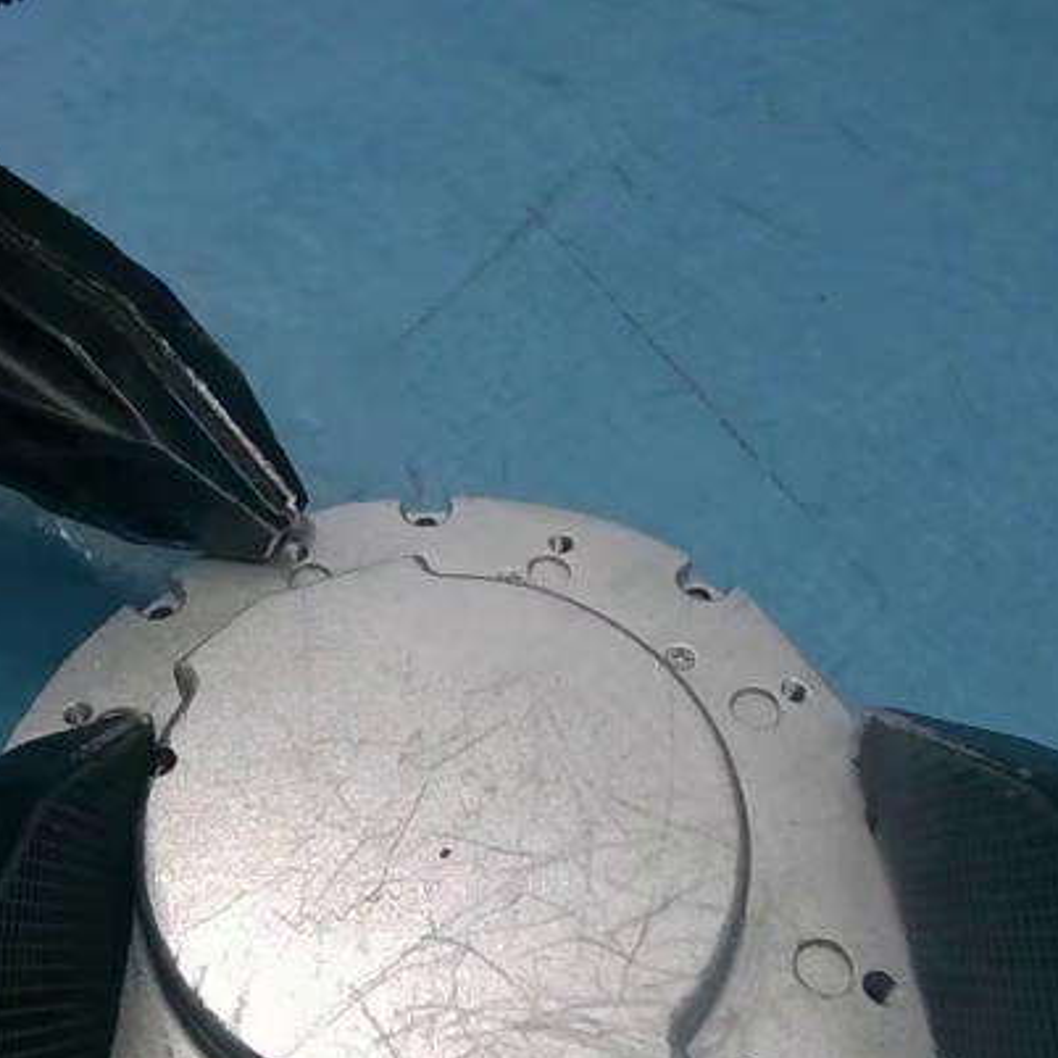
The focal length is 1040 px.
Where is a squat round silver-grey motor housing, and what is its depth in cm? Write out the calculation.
Location: (525, 959)
Edge pixels: (140, 879), (885, 879)
Span in the image = 885 − 140 = 745 px
Real span ≈ 6.6 cm
Distance from the camera = focal length × real span ÷ span in the image = 1040 × 6.6 ÷ 745 = 9.2 cm
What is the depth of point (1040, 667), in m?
0.161
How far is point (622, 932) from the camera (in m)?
0.086
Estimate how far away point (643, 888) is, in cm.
8.9
